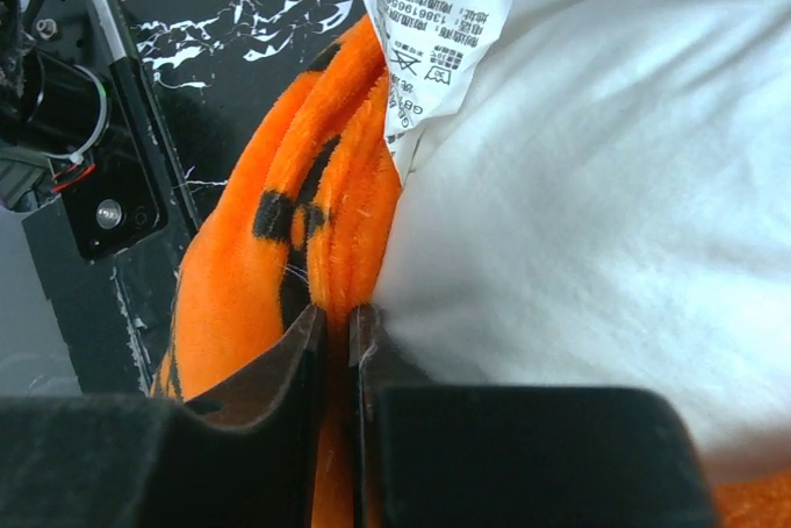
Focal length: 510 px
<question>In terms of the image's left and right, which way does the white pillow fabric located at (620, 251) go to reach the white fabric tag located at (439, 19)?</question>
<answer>left</answer>
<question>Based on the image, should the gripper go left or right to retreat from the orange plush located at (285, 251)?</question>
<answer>right</answer>
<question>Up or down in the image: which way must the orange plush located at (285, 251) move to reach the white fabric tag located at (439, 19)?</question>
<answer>up</answer>
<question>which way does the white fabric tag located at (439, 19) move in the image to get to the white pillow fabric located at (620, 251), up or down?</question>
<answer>down</answer>
